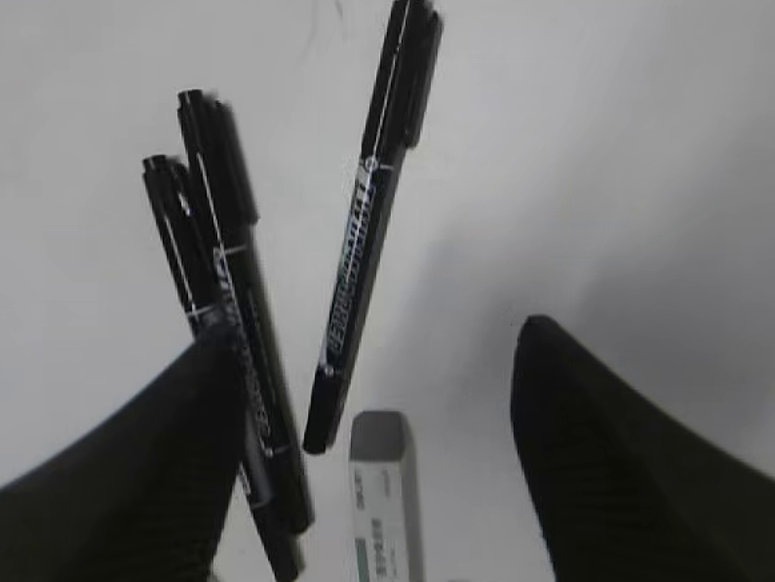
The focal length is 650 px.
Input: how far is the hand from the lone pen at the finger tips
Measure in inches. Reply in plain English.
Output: The distance separating the lone pen from the fingertips is 2.8 inches.
